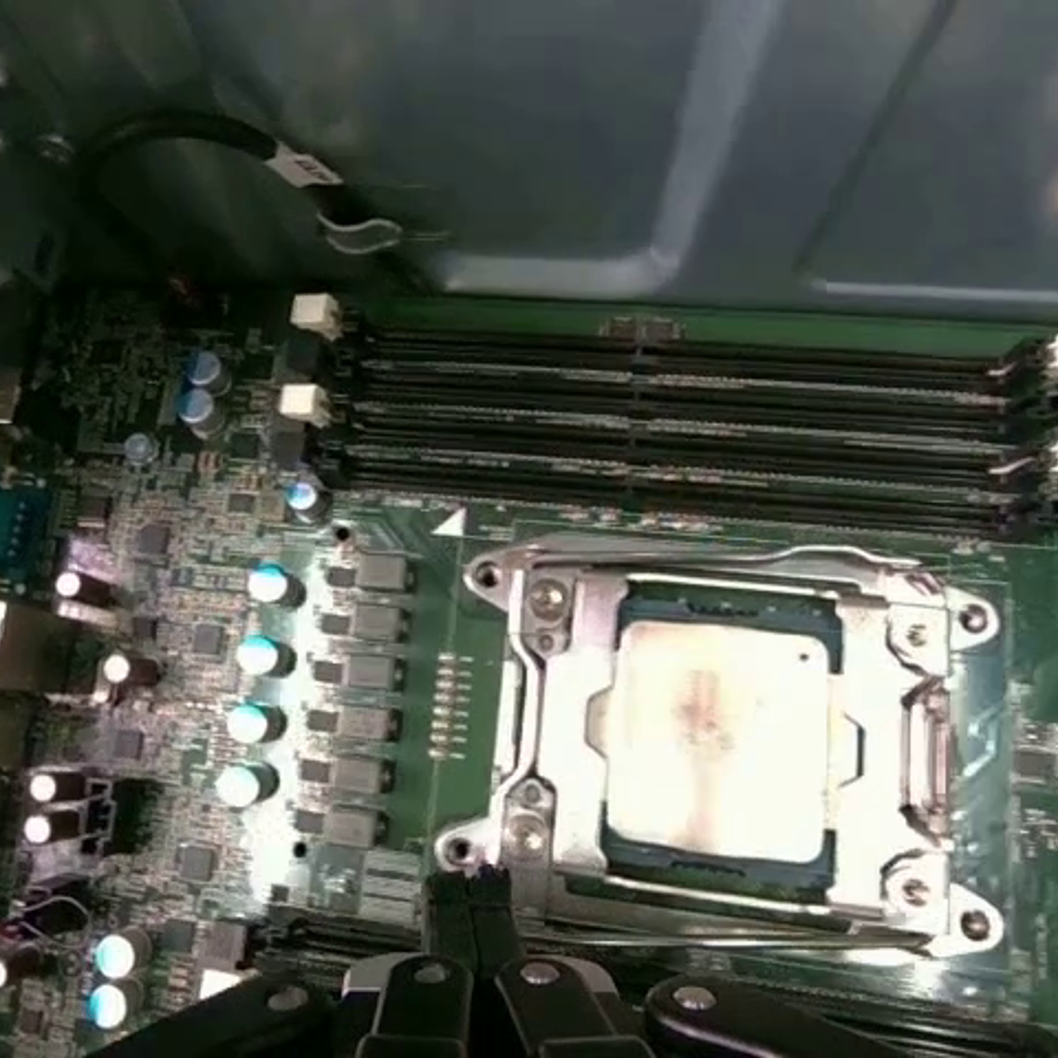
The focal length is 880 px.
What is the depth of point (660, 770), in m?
0.164
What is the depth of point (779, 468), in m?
0.177
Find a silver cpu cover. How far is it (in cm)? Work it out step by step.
Position in the image: (691, 737)
Edge pixels: (716, 921), (747, 552)
Size in pixels = √((747 − 716)² + (921 − 552)²) = 370 px
Actual size ≈ 7.1 cm
Depth = focal length × actual size / size in pixels = 880 × 7.1 / 370 = 16.9 cm
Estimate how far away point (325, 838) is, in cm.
17.2
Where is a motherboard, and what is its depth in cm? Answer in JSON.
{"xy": [294, 677], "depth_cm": 18.5}
